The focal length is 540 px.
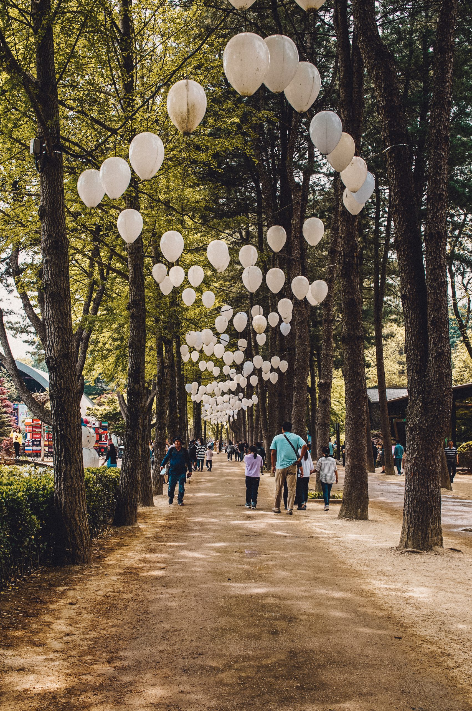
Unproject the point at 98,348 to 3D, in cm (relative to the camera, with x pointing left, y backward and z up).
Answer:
(542, -2131, 27)

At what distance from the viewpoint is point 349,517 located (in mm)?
11516

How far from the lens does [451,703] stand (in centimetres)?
339

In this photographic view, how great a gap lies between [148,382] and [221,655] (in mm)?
31672

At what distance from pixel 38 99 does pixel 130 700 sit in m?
7.71

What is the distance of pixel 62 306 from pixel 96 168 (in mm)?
4269

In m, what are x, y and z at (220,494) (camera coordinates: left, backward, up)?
(0.53, -18.08, -4.64)

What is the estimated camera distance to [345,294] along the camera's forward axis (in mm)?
11766

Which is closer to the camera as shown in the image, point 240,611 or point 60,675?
point 60,675

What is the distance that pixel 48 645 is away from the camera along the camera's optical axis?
4.48 meters

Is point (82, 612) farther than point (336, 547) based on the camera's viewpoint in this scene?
No

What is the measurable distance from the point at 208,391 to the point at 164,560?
2343 centimetres

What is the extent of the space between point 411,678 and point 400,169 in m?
7.04

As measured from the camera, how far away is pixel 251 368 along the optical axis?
75.0 ft

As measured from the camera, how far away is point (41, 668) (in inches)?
157

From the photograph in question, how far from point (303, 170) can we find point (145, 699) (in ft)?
59.1

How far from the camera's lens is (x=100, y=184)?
7555 mm

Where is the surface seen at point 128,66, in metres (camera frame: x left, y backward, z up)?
(2.33, -11.68, 6.26)

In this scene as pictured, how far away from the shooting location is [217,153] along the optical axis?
17.7 metres

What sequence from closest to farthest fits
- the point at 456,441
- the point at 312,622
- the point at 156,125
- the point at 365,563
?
1. the point at 312,622
2. the point at 365,563
3. the point at 156,125
4. the point at 456,441

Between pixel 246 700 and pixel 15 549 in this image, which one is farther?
pixel 15 549

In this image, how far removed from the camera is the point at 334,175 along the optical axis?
677 inches

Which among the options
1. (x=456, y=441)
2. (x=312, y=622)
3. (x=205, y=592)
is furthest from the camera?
(x=456, y=441)
